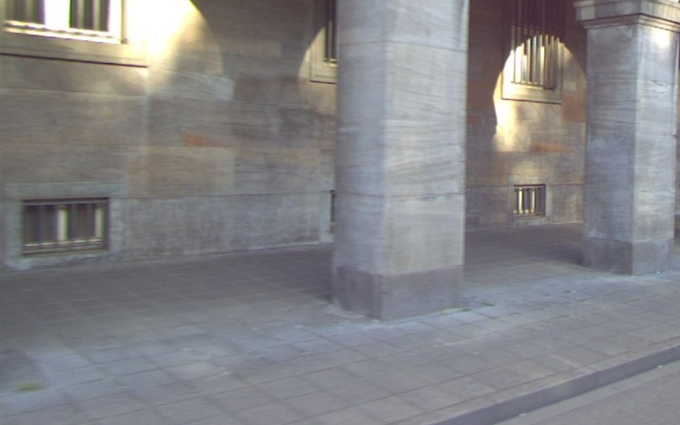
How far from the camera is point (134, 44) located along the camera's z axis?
824 cm

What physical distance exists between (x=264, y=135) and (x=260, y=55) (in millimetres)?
934

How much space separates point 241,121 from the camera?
9.03m

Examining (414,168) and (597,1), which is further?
(597,1)

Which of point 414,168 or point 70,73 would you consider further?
point 70,73

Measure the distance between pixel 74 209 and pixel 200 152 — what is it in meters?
1.40

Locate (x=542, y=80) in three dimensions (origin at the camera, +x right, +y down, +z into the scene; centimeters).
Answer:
(349, -218, 1244)

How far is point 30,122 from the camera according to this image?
775 cm

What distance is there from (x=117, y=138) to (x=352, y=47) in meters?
3.18

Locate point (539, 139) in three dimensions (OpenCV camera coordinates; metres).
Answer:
(3.33, -1.17, 12.16)

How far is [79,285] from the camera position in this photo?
23.4 feet

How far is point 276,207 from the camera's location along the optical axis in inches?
369

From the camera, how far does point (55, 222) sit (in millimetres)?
8107

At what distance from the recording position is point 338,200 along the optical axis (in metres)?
6.49

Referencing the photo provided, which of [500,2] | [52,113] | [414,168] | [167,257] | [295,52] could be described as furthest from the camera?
[500,2]

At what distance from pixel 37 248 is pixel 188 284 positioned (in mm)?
1886

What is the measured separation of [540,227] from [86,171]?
22.6 feet

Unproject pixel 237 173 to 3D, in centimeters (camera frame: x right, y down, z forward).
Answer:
(-119, -45, 904)

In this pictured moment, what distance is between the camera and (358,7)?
6110 mm

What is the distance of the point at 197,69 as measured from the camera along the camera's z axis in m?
8.64

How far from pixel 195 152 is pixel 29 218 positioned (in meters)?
1.76

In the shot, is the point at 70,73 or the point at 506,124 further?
the point at 506,124

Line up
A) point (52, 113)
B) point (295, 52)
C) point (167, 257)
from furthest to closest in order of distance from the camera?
point (295, 52), point (167, 257), point (52, 113)
